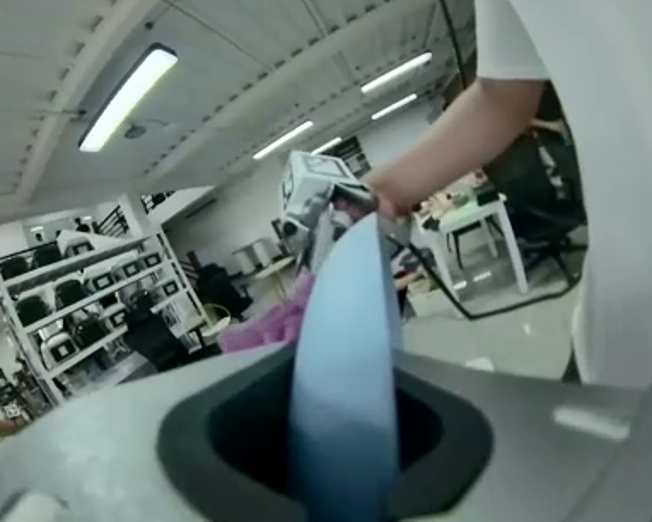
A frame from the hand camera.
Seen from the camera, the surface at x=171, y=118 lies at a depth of 234 cm.
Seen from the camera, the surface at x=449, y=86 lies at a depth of 407 cm.
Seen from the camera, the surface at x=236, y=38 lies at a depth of 164 cm.
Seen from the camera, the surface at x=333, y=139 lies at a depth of 442 cm.
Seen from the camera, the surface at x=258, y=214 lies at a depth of 463 cm.
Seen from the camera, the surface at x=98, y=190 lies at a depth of 264 cm.
